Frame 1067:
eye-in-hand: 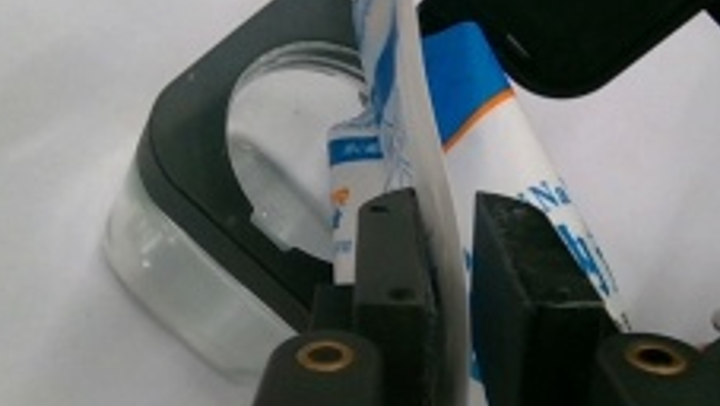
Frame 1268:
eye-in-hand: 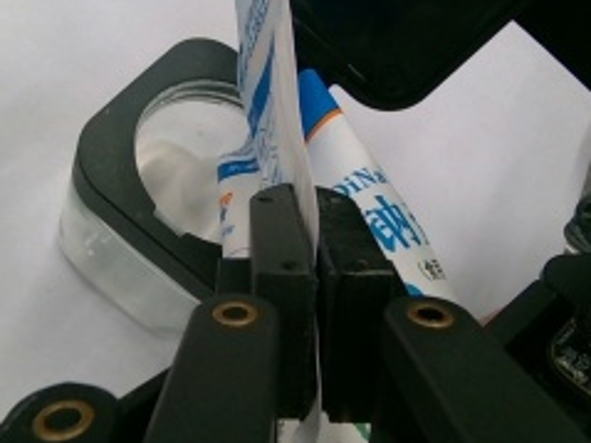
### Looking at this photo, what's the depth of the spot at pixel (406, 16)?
16.7 centimetres

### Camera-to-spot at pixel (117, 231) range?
15.4 centimetres

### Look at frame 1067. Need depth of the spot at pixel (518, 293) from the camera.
8.0 centimetres

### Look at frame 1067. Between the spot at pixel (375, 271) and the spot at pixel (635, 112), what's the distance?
30.3 centimetres

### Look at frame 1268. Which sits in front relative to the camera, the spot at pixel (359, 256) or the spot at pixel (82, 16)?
the spot at pixel (359, 256)

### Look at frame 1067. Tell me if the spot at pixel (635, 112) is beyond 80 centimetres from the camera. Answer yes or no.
no

